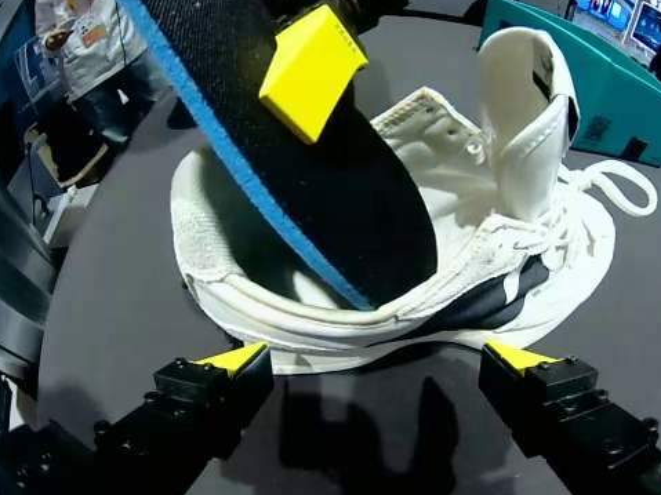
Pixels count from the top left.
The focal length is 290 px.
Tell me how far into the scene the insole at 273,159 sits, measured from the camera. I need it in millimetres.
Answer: 66 millimetres
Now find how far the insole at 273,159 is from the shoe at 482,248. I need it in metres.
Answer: 0.064 metres
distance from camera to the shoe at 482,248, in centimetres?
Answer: 7.9 centimetres
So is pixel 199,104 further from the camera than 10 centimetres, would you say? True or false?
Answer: false
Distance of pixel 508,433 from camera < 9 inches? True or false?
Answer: true
